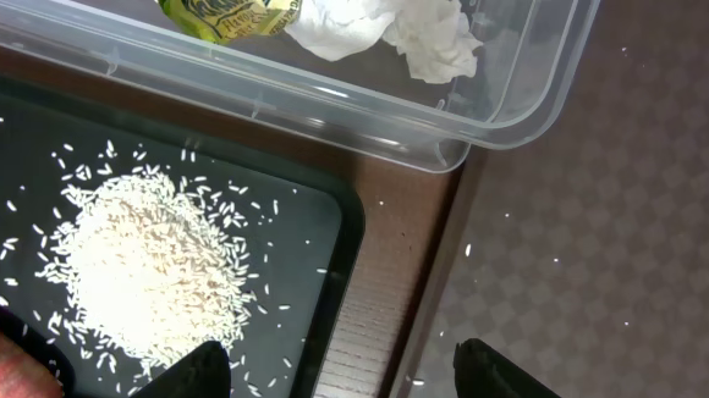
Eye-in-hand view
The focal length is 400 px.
Q1. How far must you still advance to be level with the black tray near (3, 169)?
(1) 10.9 in (2) 3.0 in (3) 5.7 in
A1. 3

Q2. Does reaching the black tray near (3, 169) mean moving the hand left or right?
(1) left (2) right
A2. 1

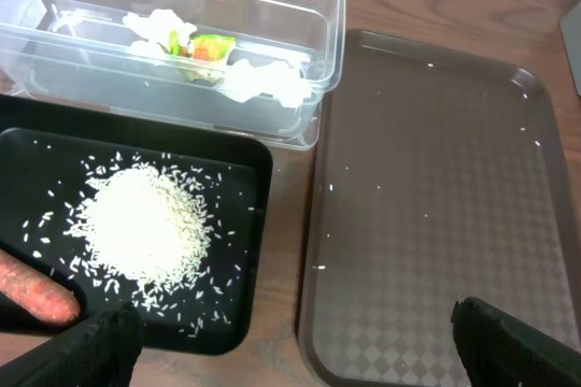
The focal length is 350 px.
Q3. How far must you still advance to be level with the brown tray near (444, 225)?
(1) 14.5 in (2) 9.9 in
A3. 2

Q4. Does reaching the brown tray near (444, 225) mean moving the hand left or right?
(1) right (2) left
A4. 1

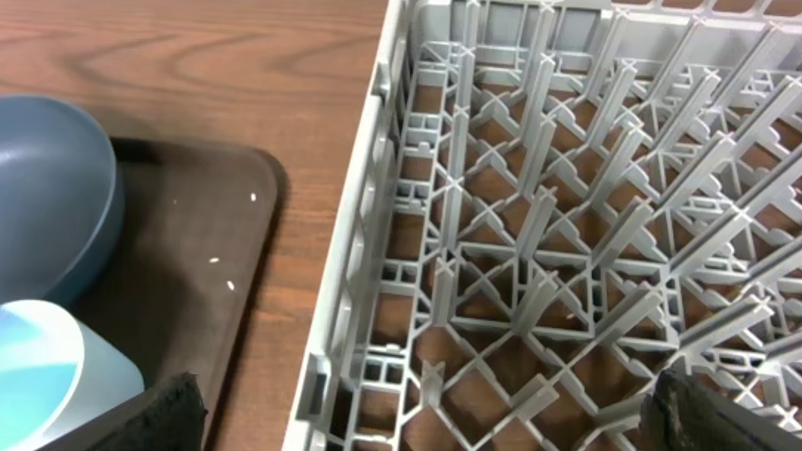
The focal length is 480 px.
Q5. How far must you still advance to be level with the brown serving tray near (163, 306)?
(1) 14.8 in (2) 4.6 in (3) 8.3 in (4) 2.6 in
A5. 3

Q6. Does reaching the brown serving tray near (163, 306) mean moving the hand left or right?
(1) left (2) right
A6. 1

